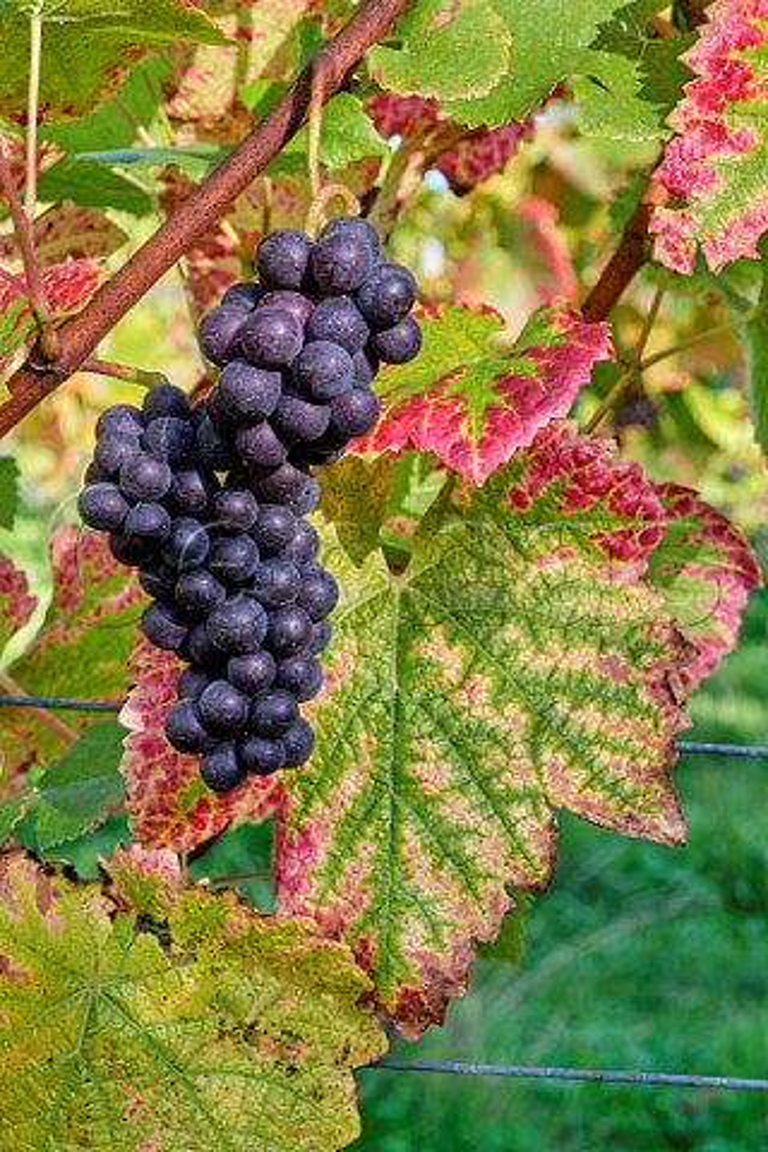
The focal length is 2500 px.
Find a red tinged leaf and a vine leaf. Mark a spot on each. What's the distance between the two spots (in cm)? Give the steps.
Red tinged leaf: pixel (483, 385), depth ≈ 67.7 cm
Vine leaf: pixel (483, 716), depth ≈ 70.2 cm
Offset in the image plane ≈ 9.1 cm
Depth offset = 70.2 − 67.7 = 2.5 cm
Total distance = √(offset in the image plane² + depth offset²) = √(9.1² + 2.5²) = 9.4 cm
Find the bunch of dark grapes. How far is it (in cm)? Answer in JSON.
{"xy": [253, 490], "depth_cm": 63.3}
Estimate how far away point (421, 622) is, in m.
0.719
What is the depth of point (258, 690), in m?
0.640
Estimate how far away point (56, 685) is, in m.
0.901
